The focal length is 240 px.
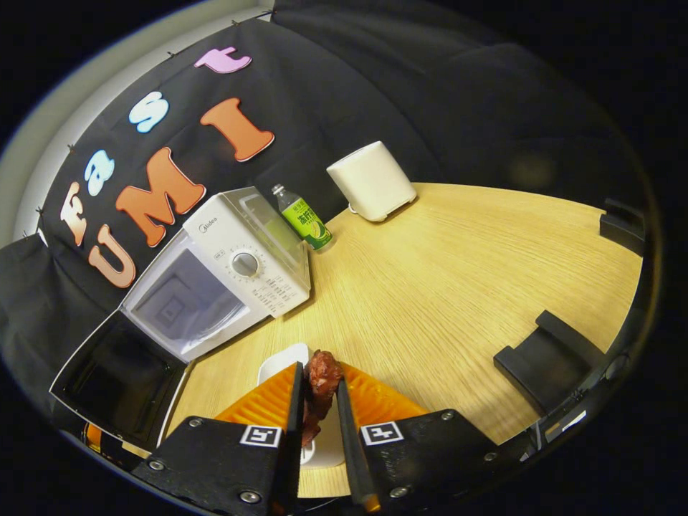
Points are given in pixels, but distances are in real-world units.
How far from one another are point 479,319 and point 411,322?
76 millimetres

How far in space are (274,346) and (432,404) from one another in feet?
0.911

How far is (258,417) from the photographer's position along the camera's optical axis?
0.068 meters

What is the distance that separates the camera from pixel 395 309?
0.843 ft

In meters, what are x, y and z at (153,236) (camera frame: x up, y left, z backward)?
(0.103, 0.737, -0.659)

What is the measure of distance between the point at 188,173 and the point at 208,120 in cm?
23.2

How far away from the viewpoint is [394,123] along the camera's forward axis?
0.684 m

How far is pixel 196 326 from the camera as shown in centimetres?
50.2

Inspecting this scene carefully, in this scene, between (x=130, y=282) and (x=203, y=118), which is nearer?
(x=203, y=118)

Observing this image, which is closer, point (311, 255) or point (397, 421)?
point (397, 421)

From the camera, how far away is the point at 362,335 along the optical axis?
9.96 inches

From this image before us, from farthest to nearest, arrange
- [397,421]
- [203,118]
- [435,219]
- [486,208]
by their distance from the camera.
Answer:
[203,118] → [435,219] → [486,208] → [397,421]

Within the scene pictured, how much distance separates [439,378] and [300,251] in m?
0.414

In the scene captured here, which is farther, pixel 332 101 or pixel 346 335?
pixel 332 101

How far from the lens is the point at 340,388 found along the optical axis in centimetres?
10.3

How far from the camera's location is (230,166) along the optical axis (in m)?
0.639

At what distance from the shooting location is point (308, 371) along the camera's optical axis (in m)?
0.121

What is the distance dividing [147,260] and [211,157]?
0.556 metres

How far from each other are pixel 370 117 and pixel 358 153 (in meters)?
0.449

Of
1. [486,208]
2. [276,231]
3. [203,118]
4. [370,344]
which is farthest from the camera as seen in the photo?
[203,118]

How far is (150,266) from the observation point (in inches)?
12.14

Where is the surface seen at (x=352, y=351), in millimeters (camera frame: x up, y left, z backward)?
(-119, -12, -238)

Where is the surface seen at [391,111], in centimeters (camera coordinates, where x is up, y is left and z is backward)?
(60.5, -19.7, -66.0)
